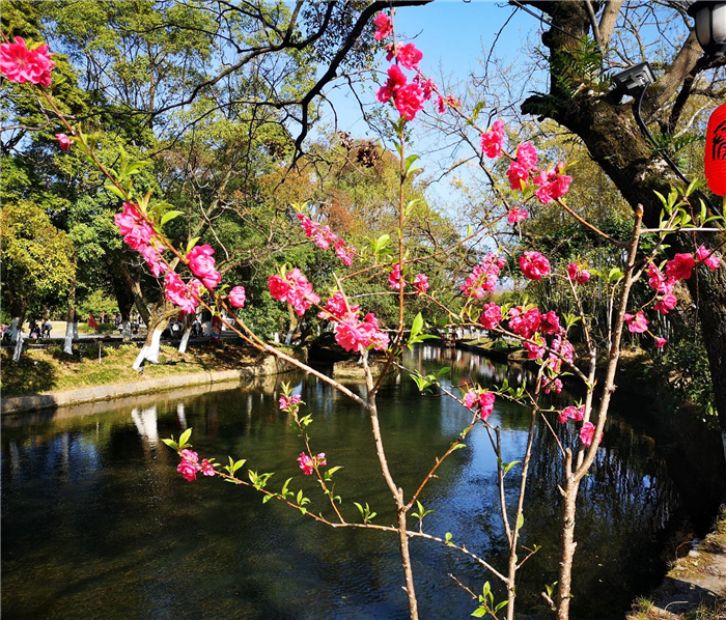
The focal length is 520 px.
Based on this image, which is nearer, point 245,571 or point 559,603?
point 559,603

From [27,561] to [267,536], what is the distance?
238 cm

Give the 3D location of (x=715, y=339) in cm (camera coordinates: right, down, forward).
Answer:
(200, 17, 294)

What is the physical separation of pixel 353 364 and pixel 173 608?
50.8ft

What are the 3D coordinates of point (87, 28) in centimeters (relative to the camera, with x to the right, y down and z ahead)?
(-705, -721, 1327)

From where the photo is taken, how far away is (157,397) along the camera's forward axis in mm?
13961

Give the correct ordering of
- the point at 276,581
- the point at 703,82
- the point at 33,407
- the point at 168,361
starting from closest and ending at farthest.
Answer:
1. the point at 276,581
2. the point at 703,82
3. the point at 33,407
4. the point at 168,361

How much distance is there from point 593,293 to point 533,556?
9.77 ft

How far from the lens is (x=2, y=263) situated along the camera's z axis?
34.3 feet

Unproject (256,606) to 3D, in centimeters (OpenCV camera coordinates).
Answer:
(-93, 259, 453)

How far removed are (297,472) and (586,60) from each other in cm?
680

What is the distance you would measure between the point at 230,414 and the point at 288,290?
37.6 feet

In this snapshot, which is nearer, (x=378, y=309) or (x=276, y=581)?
(x=276, y=581)

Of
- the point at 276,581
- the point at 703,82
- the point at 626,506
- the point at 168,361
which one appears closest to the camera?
the point at 276,581

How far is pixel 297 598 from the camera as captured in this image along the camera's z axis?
4.64m

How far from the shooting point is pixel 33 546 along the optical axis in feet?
18.0

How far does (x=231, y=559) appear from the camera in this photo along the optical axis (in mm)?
5328

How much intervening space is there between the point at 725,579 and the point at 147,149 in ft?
45.9

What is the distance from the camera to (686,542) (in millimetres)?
5562

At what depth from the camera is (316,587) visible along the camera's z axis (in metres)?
4.81

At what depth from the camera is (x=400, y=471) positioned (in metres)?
8.05

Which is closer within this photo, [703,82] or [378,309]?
[703,82]

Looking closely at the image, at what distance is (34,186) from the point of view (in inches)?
507
